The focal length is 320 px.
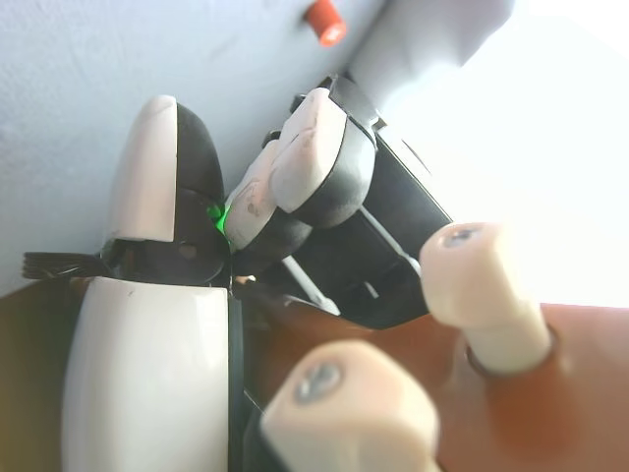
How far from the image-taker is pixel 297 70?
1.263ft

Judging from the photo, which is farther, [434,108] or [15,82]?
[434,108]

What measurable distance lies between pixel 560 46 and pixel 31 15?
41.0 centimetres

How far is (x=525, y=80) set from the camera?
33.0 centimetres

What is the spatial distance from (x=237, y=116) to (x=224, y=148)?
0.265 feet

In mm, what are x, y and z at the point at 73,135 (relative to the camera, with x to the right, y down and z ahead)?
(-236, -100, 285)

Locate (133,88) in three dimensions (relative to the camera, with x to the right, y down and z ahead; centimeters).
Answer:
(-17.4, -13.6, 27.5)

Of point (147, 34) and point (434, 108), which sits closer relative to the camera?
point (147, 34)

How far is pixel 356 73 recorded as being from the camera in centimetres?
44.6

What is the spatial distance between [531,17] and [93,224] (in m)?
0.594

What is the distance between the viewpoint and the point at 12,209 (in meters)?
0.332

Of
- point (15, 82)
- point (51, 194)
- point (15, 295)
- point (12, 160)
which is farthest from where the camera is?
point (15, 295)

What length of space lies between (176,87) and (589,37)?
0.380 meters

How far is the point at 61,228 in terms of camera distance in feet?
1.396

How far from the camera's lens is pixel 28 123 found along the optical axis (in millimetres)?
247

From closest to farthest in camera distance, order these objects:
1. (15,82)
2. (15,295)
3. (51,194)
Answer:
1. (15,82)
2. (51,194)
3. (15,295)

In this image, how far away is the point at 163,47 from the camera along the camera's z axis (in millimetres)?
253

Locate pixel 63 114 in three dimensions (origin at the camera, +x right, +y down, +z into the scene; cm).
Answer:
(-22.3, -10.8, 25.9)

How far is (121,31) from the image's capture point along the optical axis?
221mm

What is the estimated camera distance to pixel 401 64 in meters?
0.390

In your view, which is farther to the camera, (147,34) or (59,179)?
(59,179)

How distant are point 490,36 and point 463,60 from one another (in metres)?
0.036

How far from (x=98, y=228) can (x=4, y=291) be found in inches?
7.84
